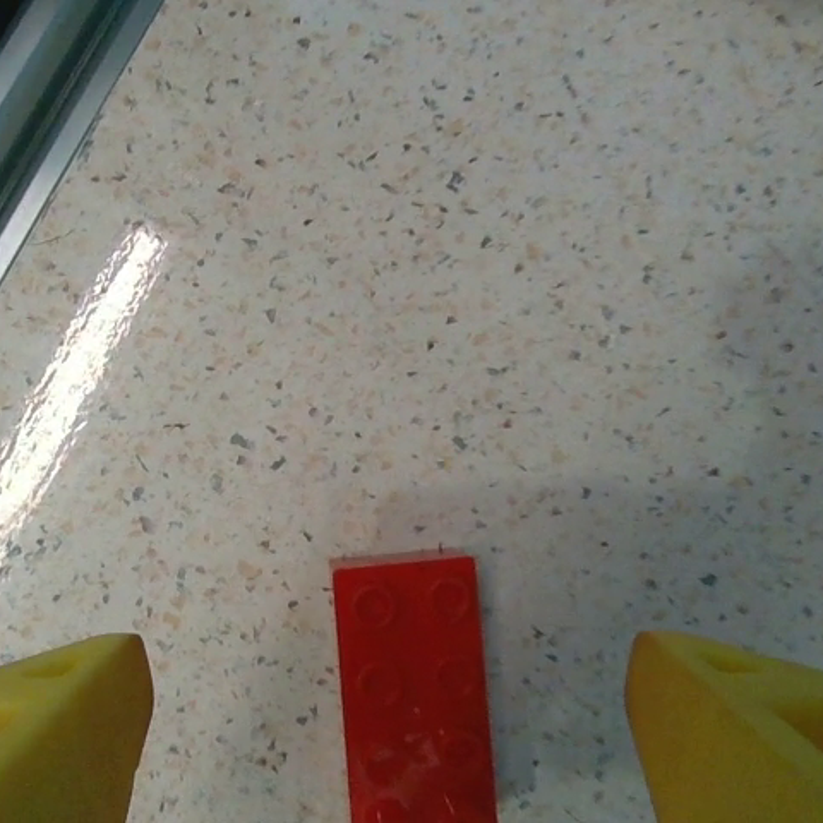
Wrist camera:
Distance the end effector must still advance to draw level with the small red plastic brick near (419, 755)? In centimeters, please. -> About 2.7 cm along the axis.
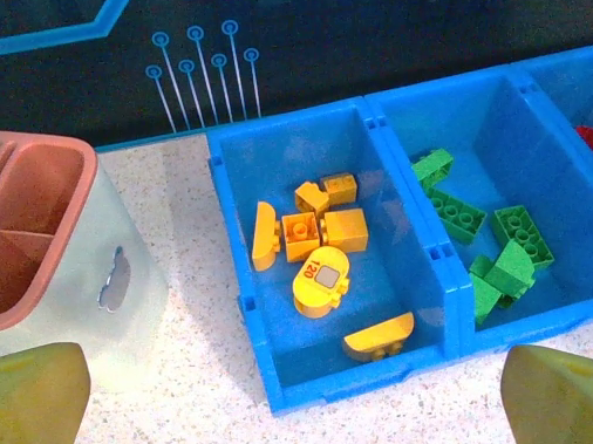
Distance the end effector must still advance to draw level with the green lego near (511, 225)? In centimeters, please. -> About 32.6 cm along the axis.
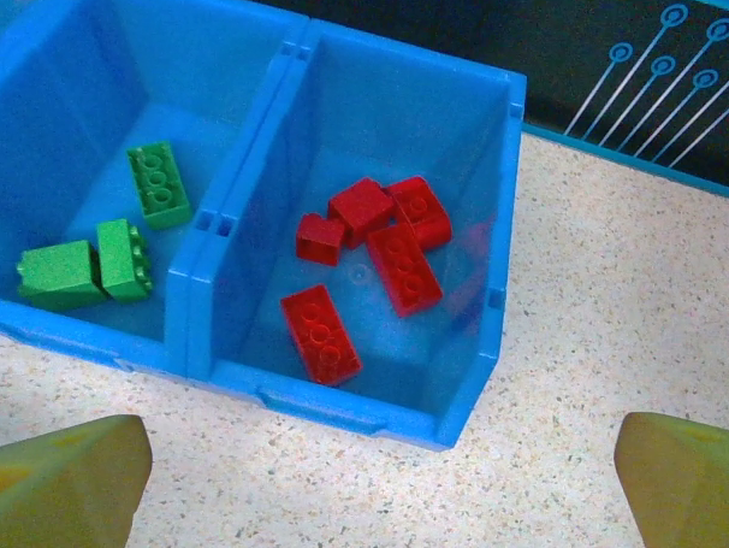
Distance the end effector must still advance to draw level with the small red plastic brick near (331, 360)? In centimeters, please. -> About 17.5 cm along the axis.
